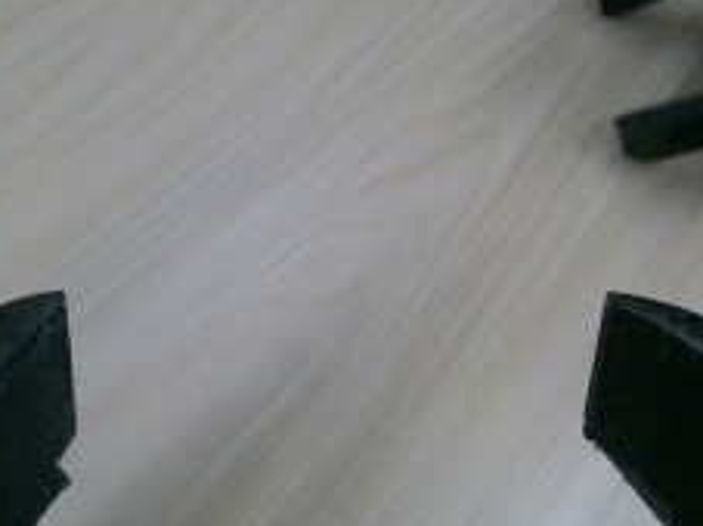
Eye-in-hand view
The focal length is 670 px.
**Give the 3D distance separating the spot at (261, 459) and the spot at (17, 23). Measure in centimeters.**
19.2 centimeters

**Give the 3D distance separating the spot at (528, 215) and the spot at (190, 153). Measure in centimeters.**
12.7 centimeters

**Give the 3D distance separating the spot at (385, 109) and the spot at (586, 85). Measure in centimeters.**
9.4 centimeters

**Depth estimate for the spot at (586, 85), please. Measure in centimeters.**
30.4 centimeters

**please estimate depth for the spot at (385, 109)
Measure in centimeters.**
27.2 centimeters

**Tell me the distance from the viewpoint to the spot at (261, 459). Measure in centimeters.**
19.3 centimeters

